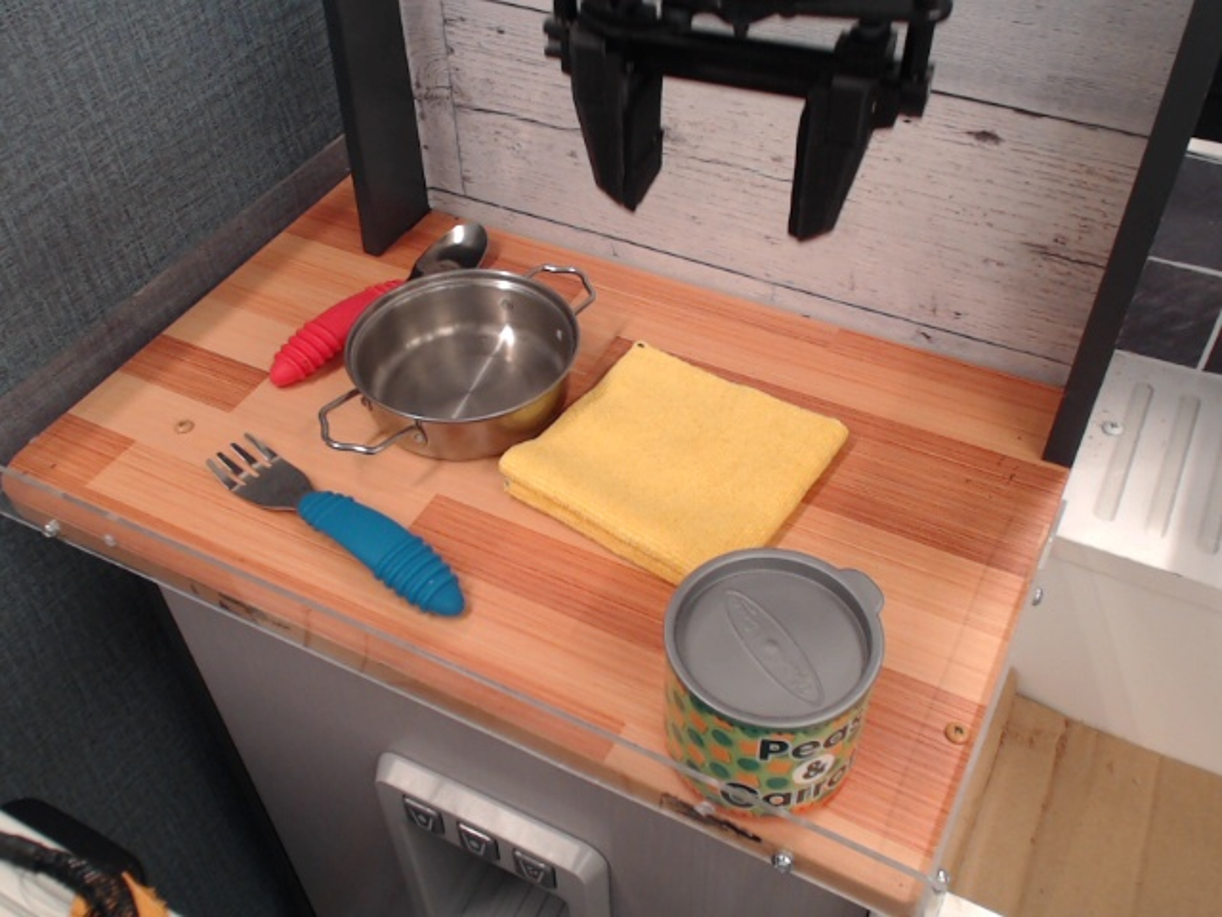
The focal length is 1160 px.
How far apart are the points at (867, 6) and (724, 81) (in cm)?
4.3
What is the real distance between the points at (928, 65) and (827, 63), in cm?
2.5
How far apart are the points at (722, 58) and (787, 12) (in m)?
0.025
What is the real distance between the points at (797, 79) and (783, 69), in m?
0.004
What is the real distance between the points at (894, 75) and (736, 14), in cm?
4.2
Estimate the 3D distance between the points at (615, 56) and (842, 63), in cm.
5.7
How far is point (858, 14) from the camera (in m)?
0.270
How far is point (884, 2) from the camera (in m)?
0.271
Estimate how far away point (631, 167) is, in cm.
32.3
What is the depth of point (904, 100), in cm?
28.5
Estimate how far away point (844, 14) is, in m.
0.270
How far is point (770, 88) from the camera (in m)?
0.295
